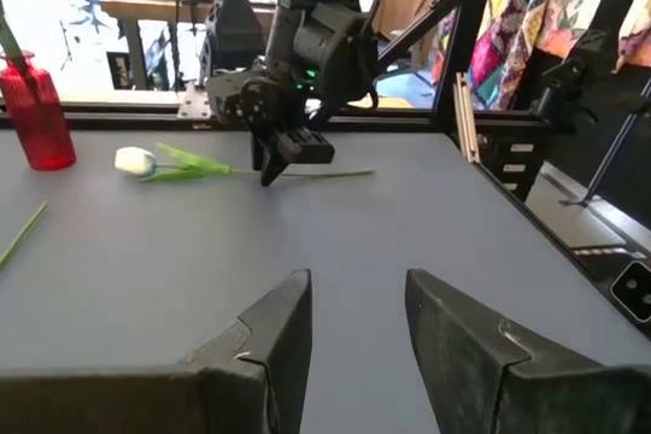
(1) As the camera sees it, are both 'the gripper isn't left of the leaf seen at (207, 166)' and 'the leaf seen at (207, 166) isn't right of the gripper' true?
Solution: yes
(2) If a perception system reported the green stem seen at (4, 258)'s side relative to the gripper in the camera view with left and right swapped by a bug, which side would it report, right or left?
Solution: right
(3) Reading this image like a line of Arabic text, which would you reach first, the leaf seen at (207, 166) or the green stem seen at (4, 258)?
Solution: the leaf
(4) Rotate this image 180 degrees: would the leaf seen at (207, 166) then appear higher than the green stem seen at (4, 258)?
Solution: no
